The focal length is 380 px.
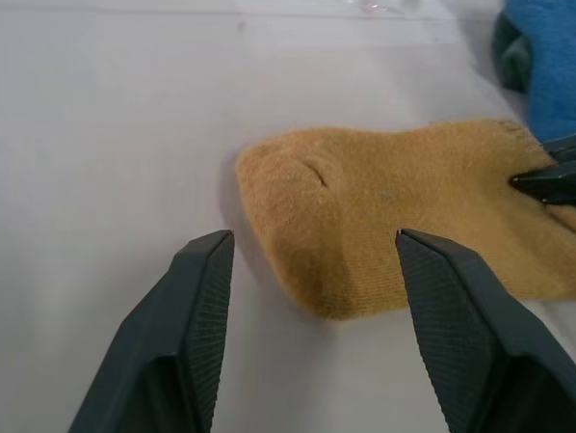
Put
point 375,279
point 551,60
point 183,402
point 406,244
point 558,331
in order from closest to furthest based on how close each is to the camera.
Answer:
point 183,402
point 406,244
point 375,279
point 558,331
point 551,60

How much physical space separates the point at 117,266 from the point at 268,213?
0.163 ft

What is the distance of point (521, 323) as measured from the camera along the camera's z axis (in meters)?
0.06

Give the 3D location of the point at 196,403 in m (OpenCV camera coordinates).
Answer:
(-0.016, 0.032, 0.065)

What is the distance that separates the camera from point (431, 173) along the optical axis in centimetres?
16.4

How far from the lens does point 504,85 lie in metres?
0.25

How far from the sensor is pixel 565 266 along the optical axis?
15.9 centimetres

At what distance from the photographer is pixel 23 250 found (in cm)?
11.2

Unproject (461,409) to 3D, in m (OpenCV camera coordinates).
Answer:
(0.031, 0.035, 0.068)

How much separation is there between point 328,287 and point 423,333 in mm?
34

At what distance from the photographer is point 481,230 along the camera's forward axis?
162mm

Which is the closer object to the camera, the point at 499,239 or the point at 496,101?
the point at 499,239

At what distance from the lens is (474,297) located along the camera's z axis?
0.07 metres

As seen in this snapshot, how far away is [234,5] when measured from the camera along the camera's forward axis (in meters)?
0.23

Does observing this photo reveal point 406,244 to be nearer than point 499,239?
Yes

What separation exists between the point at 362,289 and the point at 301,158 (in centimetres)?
5.0

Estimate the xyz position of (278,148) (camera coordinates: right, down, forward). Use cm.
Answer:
(-0.3, -2.5, 14.2)

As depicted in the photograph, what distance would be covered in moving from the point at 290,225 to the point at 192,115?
2.94 inches

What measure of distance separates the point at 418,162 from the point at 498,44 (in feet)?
0.56

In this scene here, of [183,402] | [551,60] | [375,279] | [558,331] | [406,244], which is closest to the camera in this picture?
[183,402]

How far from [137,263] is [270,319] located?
0.149ft

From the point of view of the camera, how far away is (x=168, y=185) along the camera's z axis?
5.40 inches

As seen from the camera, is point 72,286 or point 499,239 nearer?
point 72,286
